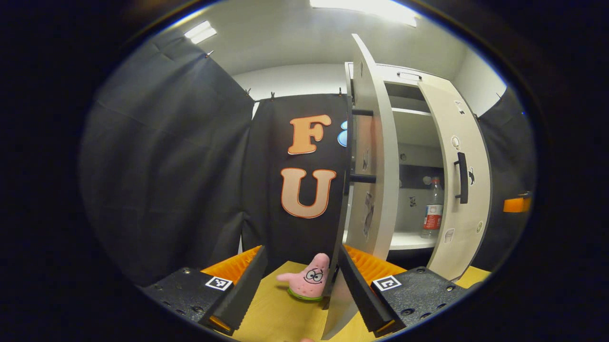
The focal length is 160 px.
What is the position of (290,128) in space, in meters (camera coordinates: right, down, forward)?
(-0.084, -0.328, 0.952)

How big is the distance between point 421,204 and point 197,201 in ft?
3.34

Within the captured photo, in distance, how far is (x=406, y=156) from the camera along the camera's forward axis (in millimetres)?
583

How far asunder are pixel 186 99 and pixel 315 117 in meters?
0.77

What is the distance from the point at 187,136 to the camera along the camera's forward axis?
521mm

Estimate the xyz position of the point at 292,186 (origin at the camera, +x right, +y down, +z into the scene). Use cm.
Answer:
(-6.3, 9.0, 87.1)

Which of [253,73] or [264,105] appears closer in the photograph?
[264,105]

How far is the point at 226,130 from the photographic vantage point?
776mm

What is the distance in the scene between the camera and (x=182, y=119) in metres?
0.48

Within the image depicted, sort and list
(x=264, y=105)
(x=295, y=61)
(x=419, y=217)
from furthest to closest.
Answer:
(x=295, y=61) > (x=264, y=105) > (x=419, y=217)

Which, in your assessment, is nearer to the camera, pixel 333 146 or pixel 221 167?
pixel 221 167

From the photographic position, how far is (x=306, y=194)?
0.84 metres

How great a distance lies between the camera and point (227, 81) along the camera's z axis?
2.407 ft

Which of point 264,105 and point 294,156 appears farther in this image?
point 264,105

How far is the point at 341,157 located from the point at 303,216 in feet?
1.42

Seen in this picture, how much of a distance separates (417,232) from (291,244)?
26.91 inches

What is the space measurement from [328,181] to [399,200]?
0.40m

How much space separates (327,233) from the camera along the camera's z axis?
772 millimetres

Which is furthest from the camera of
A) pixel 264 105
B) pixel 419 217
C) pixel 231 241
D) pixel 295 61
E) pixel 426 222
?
pixel 295 61

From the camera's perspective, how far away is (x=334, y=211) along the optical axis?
2.563ft

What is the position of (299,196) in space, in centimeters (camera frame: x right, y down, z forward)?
(-1.9, 15.2, 84.9)

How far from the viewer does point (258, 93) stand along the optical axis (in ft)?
5.63

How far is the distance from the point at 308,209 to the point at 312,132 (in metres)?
0.52
